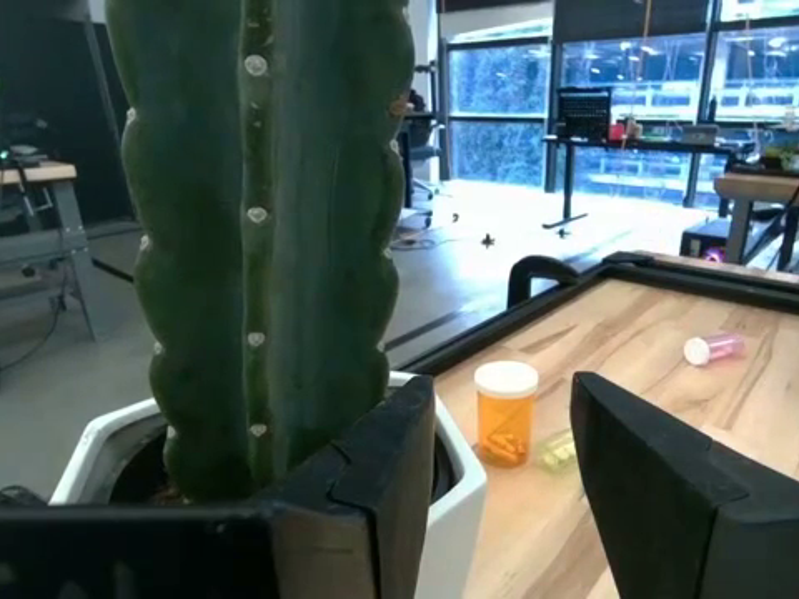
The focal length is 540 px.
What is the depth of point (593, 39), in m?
4.19
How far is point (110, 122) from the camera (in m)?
3.70
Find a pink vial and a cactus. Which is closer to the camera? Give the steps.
Pink vial: at (709, 348), depth ≈ 55.8 cm
Cactus: at (263, 165), depth ≈ 11.7 cm
Depths: 11.7 < 55.8
Answer: cactus
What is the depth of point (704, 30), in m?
3.75
